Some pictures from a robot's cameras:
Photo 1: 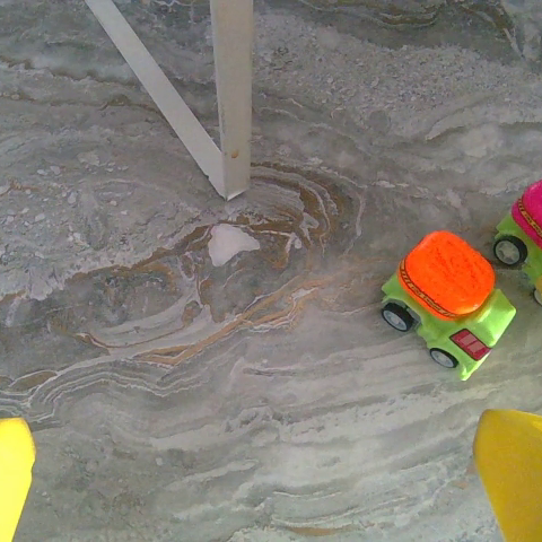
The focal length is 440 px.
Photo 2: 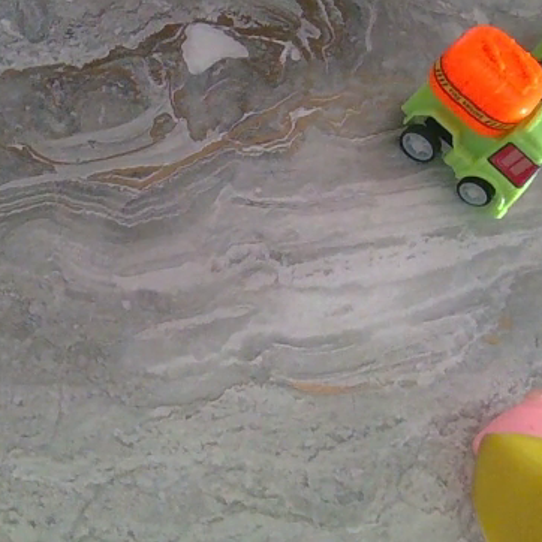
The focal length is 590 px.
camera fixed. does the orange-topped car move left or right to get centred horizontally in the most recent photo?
Left.
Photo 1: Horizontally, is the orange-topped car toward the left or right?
Right.
